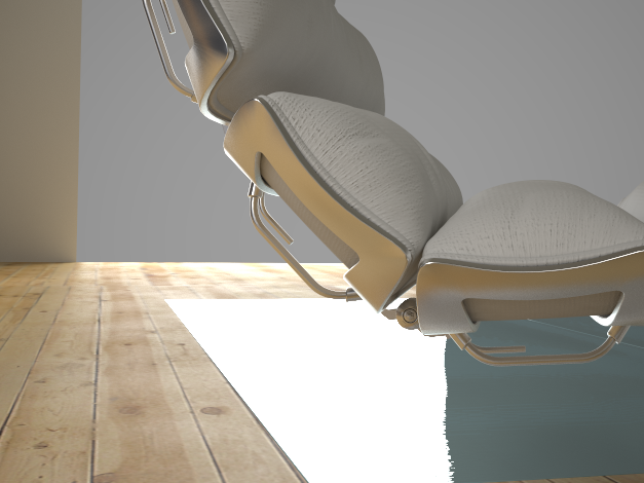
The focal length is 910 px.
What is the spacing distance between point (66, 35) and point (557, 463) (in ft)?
17.2

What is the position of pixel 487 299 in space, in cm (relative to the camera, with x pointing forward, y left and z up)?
(48, -9, -3)

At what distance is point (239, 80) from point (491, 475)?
79 centimetres

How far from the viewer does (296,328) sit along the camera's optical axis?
2626 millimetres

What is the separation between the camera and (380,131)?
0.52 meters

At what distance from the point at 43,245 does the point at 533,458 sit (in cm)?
503

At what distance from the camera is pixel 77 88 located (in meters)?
5.84

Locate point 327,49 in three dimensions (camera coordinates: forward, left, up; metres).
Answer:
(0.61, 0.00, 0.13)

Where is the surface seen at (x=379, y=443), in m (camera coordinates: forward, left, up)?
(1.31, -0.08, -0.29)

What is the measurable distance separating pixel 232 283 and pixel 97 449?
3.06 m

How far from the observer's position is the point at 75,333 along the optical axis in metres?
2.44

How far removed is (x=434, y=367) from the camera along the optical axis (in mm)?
1983

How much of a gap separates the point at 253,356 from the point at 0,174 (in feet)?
13.6

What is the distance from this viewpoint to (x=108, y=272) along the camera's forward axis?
16.1ft

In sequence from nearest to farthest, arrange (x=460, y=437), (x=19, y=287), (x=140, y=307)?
(x=460, y=437)
(x=140, y=307)
(x=19, y=287)

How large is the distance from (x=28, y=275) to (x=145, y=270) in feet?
2.41

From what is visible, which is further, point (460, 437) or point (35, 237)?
point (35, 237)

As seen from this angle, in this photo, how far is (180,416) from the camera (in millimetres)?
1466

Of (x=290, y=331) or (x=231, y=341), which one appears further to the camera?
(x=290, y=331)

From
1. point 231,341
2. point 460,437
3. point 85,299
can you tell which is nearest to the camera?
point 460,437

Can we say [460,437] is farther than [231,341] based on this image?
No

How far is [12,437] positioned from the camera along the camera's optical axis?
1316mm

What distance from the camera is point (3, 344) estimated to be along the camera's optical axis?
221 centimetres
